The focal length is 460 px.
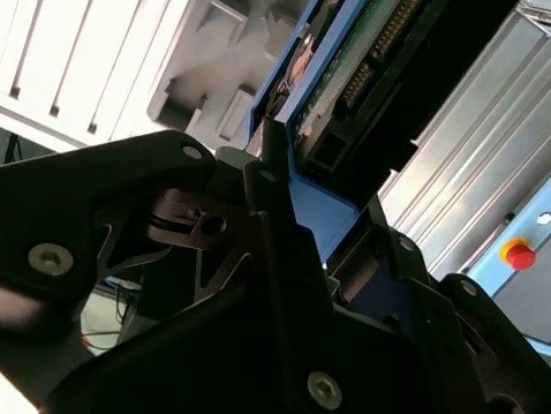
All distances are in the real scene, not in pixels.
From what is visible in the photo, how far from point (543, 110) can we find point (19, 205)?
537 millimetres

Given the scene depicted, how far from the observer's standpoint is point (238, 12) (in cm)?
38.3

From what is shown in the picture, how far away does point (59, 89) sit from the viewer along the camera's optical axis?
0.45 metres

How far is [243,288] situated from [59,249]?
0.108ft

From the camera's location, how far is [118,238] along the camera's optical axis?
9.7cm

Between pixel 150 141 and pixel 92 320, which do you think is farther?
pixel 92 320

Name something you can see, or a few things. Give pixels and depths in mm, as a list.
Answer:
- grey fixture plate (235, 43): 427 mm
- disk (374, 31): 123 mm

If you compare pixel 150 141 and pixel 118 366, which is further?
pixel 150 141

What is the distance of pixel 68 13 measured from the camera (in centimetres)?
41.6

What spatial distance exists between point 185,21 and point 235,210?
1.208 ft

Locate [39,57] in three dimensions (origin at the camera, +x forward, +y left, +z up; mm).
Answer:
(435, 226, 144)

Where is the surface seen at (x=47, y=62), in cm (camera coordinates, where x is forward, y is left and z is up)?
(43.7, 22.0, 13.9)

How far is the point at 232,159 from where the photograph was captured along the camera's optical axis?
0.408 feet

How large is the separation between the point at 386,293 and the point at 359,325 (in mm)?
23

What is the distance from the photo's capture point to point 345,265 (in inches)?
5.27

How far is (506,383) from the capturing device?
3.99 inches

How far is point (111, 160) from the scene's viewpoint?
0.09 meters

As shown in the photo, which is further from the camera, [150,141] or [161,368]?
[150,141]
